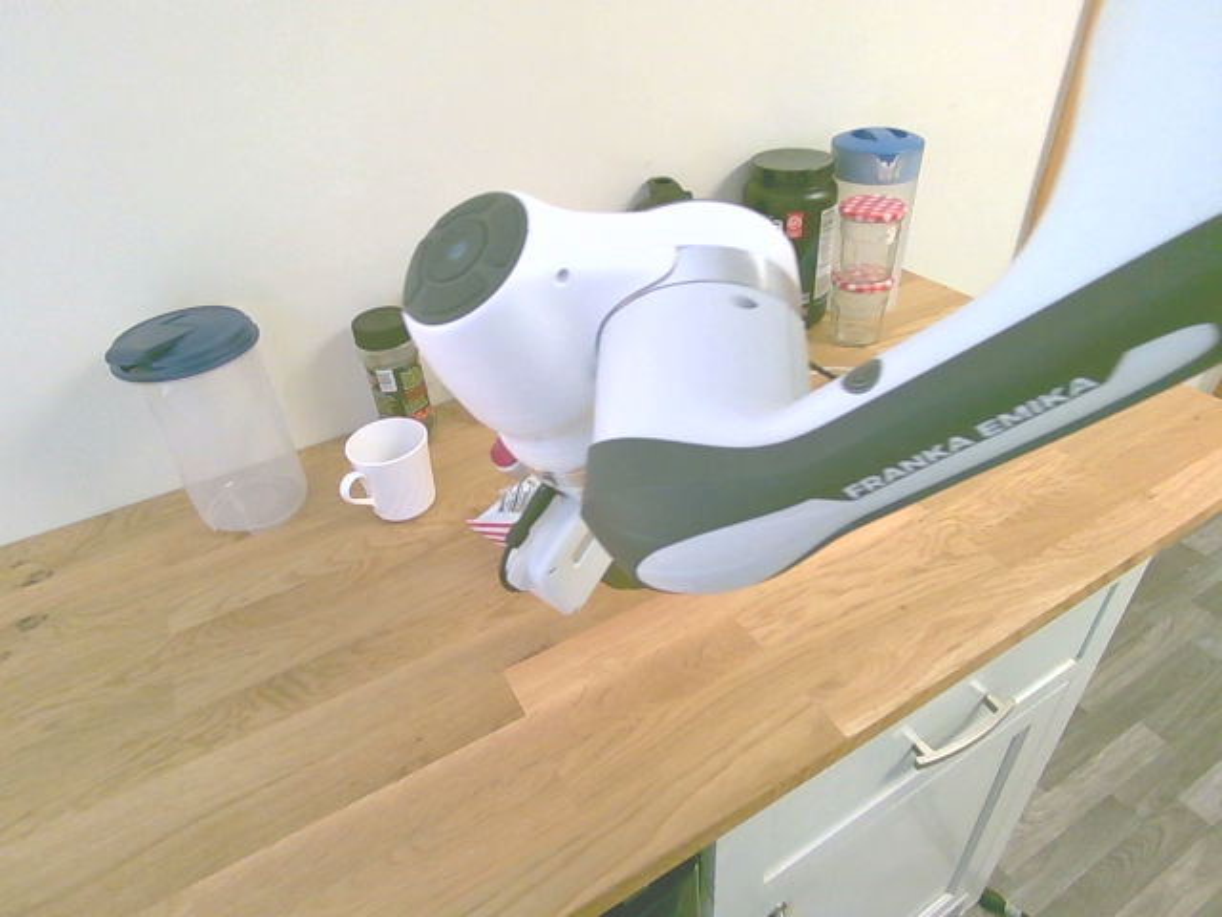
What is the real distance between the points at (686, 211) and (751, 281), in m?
0.047
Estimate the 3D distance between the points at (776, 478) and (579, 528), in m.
0.219
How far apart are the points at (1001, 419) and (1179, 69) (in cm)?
10.0
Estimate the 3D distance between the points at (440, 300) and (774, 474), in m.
0.156
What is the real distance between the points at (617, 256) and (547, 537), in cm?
19.2
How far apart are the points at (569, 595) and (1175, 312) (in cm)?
36.0
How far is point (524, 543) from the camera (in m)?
0.449
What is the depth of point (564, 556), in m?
0.464
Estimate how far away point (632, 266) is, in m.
0.318
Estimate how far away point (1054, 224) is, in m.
0.216
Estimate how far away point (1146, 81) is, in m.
0.203
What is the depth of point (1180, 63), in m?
0.197
